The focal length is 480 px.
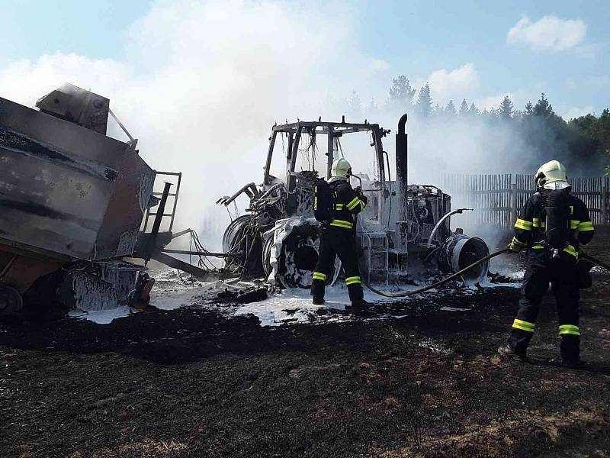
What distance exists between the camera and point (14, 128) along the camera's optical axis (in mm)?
5266

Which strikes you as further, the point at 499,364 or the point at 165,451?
the point at 499,364

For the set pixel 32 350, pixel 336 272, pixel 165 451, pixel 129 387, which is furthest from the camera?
pixel 336 272

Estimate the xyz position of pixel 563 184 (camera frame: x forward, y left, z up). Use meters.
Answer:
(4.05, -2.18, 0.38)

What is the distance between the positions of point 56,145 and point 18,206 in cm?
79

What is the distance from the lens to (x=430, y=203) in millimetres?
8719

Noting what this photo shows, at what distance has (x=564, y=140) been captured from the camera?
28.5 metres

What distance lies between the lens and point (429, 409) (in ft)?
10.2

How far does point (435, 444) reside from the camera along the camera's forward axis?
263 cm

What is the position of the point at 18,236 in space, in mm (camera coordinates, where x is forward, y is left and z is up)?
(5230, 3118, -79)

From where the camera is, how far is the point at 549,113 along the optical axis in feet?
116

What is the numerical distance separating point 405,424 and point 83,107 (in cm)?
519

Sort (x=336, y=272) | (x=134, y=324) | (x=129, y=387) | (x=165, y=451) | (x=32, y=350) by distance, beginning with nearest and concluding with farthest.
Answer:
(x=165, y=451), (x=129, y=387), (x=32, y=350), (x=134, y=324), (x=336, y=272)

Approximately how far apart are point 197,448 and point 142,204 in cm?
428

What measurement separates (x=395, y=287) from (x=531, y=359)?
314 centimetres

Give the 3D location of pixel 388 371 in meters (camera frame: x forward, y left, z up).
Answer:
(3.83, -0.67, -1.13)

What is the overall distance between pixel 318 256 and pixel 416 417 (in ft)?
12.4

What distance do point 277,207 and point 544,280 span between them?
4193mm

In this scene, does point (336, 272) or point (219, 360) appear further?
point (336, 272)

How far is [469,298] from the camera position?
686 centimetres

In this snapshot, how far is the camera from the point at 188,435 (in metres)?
2.75

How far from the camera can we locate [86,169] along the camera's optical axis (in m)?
5.55

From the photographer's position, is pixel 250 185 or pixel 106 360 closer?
pixel 106 360
